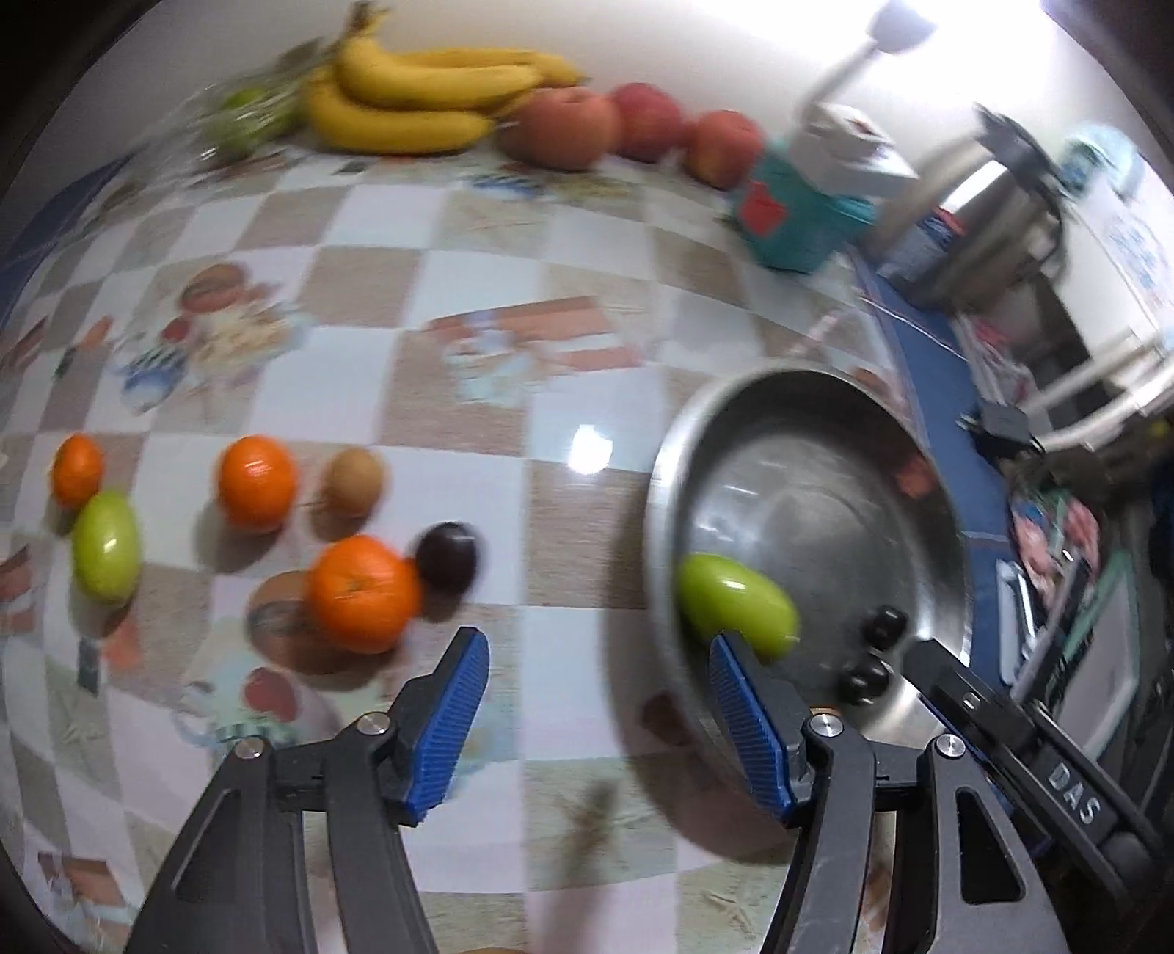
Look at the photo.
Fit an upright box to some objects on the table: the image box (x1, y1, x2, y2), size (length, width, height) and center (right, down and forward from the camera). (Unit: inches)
orange fruit: [217, 435, 297, 534]; [1.3, 1.2, 1.3]; [-4.8, 0.1, 5.5] in
small brown fruit: [322, 447, 384, 519]; [0.9, 0.9, 0.8]; [-3.5, 0.1, 6.2] in

